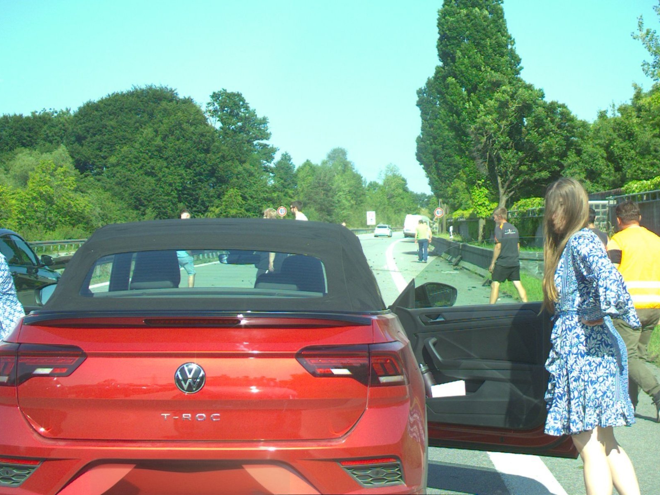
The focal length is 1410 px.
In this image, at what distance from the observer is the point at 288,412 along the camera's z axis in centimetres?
510

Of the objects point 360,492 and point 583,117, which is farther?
point 583,117

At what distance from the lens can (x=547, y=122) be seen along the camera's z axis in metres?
50.9

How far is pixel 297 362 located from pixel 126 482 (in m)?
0.75

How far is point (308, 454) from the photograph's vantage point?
5.08 m

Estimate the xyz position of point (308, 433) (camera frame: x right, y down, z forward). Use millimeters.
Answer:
(-77, 661, 5056)

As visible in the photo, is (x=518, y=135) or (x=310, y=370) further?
(x=518, y=135)

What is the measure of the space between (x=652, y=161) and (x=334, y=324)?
40.3 meters

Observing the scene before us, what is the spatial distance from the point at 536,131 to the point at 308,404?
163ft

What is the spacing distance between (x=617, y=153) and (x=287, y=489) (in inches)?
1812

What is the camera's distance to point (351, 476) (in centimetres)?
508

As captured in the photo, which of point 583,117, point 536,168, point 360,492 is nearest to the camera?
point 360,492

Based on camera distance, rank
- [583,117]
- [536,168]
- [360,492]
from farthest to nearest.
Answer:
[536,168], [583,117], [360,492]

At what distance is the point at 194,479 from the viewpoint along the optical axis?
5224 millimetres

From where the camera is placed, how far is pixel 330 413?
5.09 metres

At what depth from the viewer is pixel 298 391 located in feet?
16.7

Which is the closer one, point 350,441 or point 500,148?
point 350,441

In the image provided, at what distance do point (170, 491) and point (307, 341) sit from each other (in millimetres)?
727

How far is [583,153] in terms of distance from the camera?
5111 centimetres

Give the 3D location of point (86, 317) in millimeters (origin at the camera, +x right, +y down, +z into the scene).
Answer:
(-935, 266, 5439)

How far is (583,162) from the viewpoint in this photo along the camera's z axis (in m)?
50.7

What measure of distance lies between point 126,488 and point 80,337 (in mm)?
586

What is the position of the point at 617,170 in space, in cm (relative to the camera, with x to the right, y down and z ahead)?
(1026, -271, 5028)
